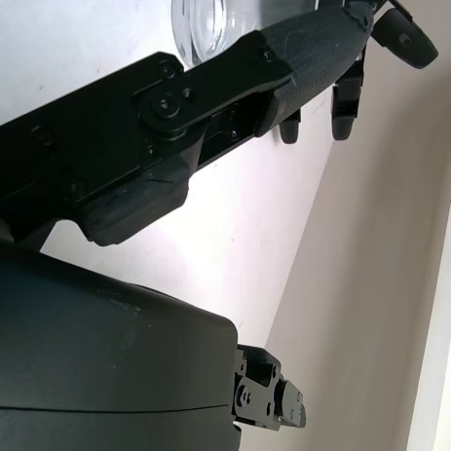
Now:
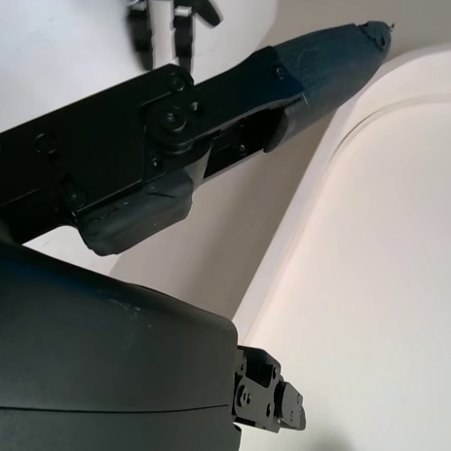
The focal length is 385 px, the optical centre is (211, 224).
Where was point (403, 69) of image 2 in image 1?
out of view
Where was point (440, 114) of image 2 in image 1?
out of view
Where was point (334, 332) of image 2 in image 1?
out of view
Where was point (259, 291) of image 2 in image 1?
[436, 379]
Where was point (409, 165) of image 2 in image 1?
out of view
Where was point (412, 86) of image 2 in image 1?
out of view
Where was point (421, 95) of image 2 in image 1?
out of view
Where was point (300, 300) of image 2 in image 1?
out of view
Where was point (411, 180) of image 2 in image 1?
out of view
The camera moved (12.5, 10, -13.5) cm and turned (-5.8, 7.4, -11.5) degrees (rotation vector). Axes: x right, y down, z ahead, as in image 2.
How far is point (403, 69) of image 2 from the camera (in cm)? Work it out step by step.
In image 1: out of view, so can't triangulate
Depth ~ 88.5 cm
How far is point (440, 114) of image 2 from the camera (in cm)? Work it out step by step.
In image 1: out of view, so can't triangulate
Depth ~ 96.0 cm
